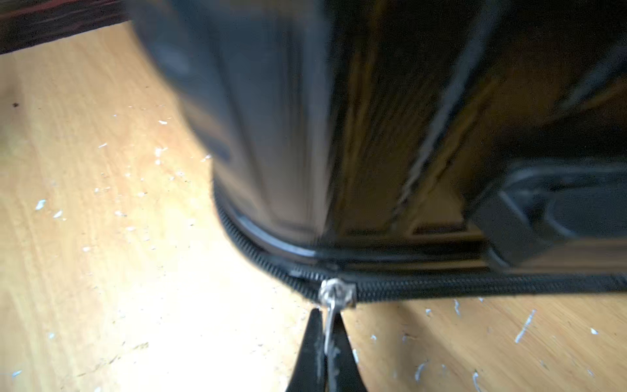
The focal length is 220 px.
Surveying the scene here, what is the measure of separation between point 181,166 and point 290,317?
0.613ft

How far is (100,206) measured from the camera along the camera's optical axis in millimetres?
214

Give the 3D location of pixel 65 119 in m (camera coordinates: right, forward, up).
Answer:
(-0.314, 0.277, 0.090)

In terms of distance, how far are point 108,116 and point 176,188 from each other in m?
0.159

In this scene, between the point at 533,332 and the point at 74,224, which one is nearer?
the point at 533,332

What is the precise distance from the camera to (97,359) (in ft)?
0.503

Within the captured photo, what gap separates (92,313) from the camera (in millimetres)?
167

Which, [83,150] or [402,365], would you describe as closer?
[402,365]

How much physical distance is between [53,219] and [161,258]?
0.119 meters

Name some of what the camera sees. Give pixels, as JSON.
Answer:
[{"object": "zipper track", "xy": [475, 288]}, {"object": "slider", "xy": [337, 292]}]

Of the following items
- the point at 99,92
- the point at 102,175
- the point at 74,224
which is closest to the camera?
the point at 74,224

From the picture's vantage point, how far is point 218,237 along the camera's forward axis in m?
0.199

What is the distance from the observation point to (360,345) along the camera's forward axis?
15.8 cm

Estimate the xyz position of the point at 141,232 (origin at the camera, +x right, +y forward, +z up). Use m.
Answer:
(-0.158, 0.201, -0.032)

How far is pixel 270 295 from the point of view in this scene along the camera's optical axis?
175 millimetres

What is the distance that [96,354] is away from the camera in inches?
6.08

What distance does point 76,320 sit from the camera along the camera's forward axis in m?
0.165

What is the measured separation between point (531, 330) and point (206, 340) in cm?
24.2
